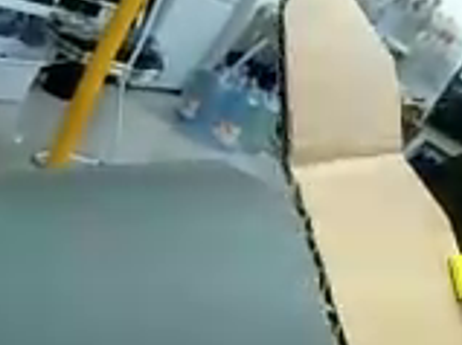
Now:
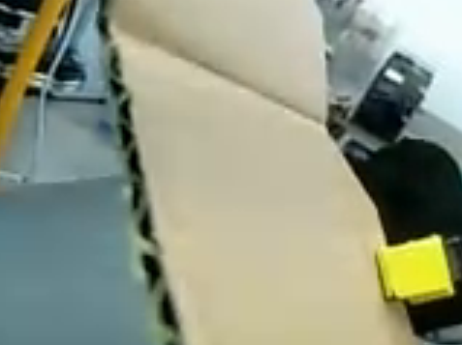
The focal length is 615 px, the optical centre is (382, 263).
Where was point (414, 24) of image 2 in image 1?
out of view
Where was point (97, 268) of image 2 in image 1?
[175, 248]
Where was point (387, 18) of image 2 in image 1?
out of view
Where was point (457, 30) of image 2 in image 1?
out of view
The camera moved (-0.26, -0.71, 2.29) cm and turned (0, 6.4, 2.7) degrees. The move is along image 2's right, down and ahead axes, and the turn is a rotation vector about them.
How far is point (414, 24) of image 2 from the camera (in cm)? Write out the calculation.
Same point in image 1: out of view, so can't triangulate
Depth ~ 455.1 cm
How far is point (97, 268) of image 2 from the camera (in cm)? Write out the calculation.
Same point in image 1: (175, 248)
Lens distortion: too large to triangulate
Depth ~ 44.8 cm
